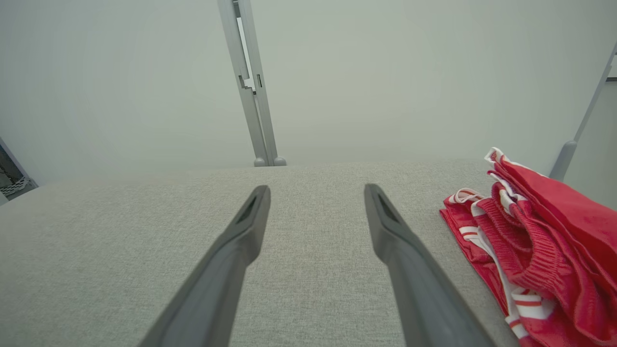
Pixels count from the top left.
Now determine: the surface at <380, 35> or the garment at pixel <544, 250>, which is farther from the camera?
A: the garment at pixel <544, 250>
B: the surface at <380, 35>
B
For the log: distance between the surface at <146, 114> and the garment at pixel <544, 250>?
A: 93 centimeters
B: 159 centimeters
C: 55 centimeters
A
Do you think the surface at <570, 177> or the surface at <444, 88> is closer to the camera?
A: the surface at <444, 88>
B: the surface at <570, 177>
A
